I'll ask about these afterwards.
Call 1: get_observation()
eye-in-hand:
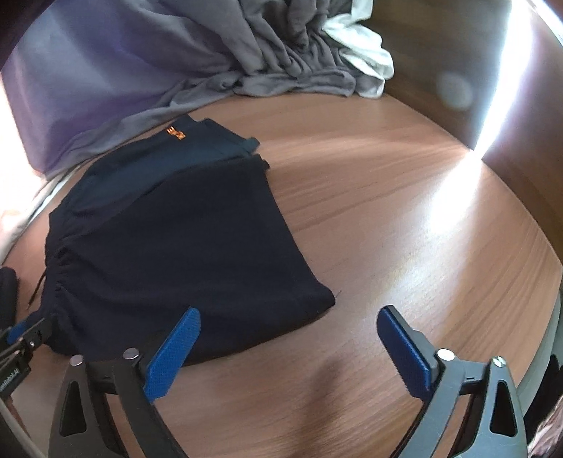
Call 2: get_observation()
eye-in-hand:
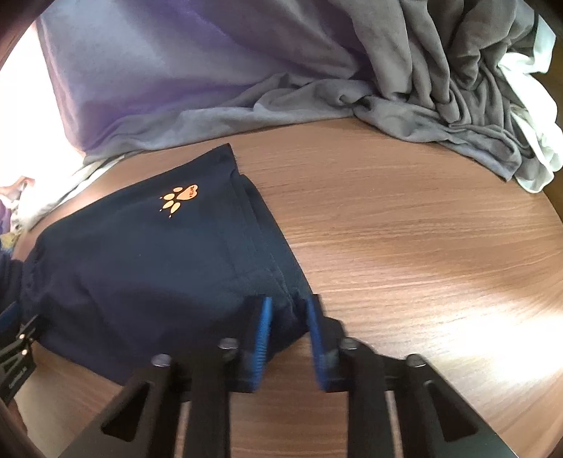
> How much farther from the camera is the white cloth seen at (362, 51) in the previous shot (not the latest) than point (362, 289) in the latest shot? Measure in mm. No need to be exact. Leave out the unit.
166
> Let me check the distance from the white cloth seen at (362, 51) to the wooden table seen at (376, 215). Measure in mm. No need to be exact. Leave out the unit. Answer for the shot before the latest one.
346
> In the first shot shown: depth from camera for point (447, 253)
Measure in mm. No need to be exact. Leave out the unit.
189
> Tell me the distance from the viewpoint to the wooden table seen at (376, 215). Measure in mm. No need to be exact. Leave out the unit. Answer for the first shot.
219
